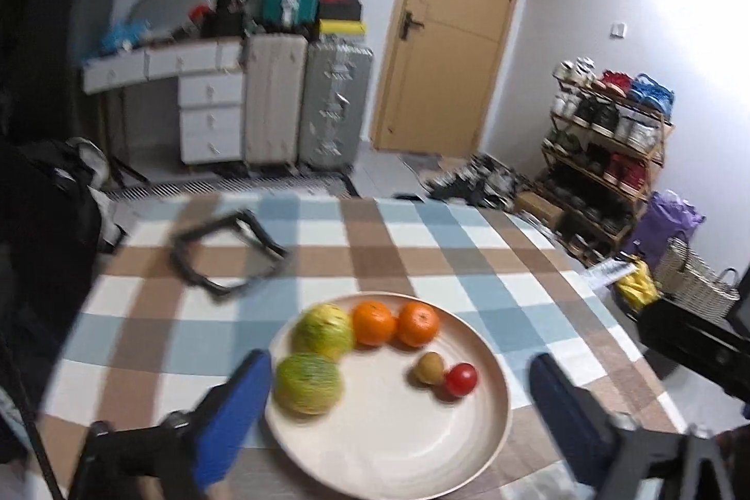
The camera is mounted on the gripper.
**How wide is the orange located at (418,324) from the gripper's point of view? (Unit: metres) Digits only.**
0.045

**What's the depth of the cream plate in this frame? (Unit: metres) Digits only.**
0.238

**whats closer to the camera the orange located at (418,324) or the tomato located at (461,378)**
tomato

**Using depth, how far is the orange located at (418,324) from the tomato located at (461,378)? (Unit: metres) Digits only.**
0.073

